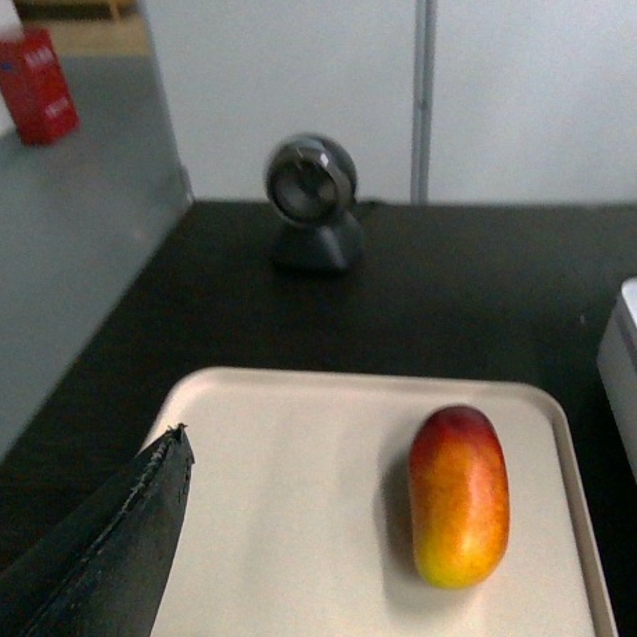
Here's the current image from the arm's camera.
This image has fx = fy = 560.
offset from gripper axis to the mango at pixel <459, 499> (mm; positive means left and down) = [-45, +176]
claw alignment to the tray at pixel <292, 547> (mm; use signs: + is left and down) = [+53, +231]
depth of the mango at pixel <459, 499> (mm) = 310
